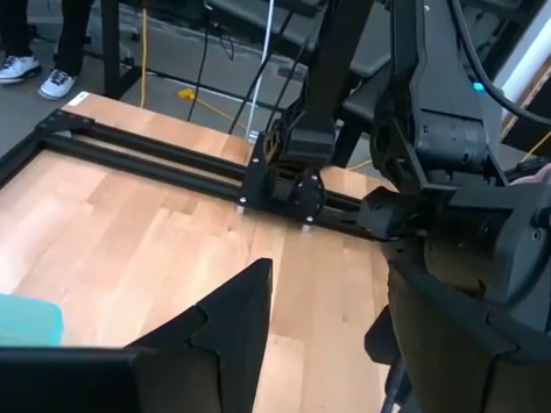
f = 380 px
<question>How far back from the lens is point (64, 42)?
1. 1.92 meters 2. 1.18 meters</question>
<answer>1. 1.92 meters</answer>
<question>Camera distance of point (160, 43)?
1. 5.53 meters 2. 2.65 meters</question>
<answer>2. 2.65 meters</answer>
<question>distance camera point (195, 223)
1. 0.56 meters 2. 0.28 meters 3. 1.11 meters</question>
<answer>1. 0.56 meters</answer>
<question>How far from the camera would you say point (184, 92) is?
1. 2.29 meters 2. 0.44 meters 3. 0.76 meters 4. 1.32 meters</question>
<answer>1. 2.29 meters</answer>
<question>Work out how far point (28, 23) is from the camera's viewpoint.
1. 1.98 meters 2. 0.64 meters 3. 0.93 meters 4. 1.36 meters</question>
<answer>1. 1.98 meters</answer>
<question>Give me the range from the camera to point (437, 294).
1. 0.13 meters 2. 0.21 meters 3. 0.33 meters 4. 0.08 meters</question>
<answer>4. 0.08 meters</answer>
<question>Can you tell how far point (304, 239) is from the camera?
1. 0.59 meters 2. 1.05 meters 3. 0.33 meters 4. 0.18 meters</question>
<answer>1. 0.59 meters</answer>
